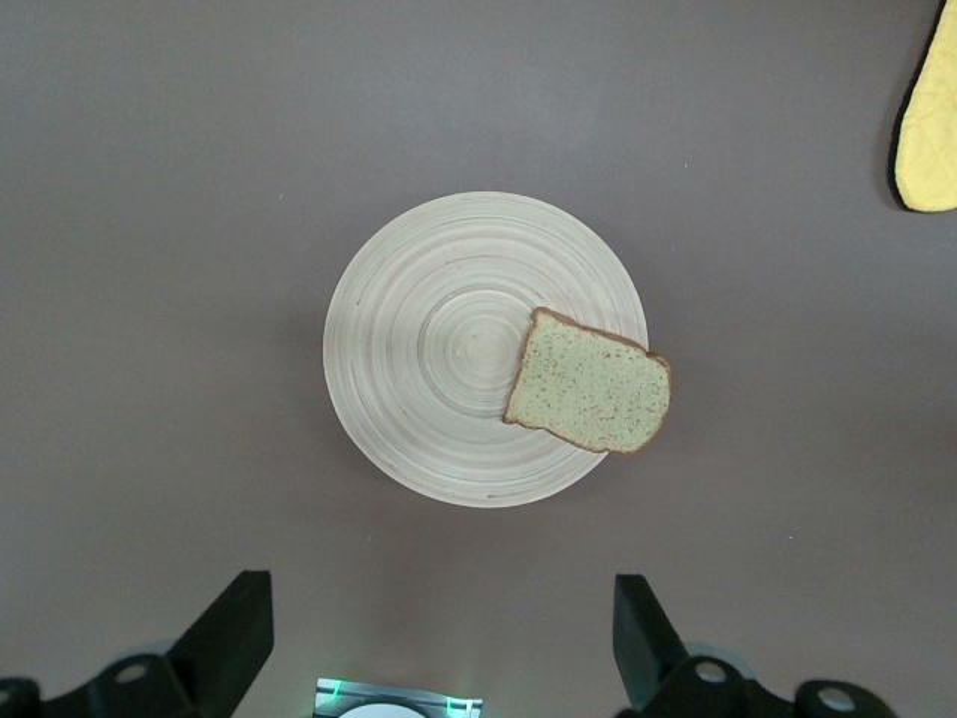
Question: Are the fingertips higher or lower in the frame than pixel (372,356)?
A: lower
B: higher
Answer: A

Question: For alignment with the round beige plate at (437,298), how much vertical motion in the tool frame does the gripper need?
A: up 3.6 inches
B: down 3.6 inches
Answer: A

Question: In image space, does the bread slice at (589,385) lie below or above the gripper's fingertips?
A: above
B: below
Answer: A

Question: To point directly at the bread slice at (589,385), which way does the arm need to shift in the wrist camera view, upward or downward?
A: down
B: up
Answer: B

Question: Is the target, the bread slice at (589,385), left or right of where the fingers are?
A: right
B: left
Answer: A

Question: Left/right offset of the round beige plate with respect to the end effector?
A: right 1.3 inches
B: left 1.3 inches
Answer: B

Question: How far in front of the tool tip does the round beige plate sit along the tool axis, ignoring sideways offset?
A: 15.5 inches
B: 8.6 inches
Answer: A

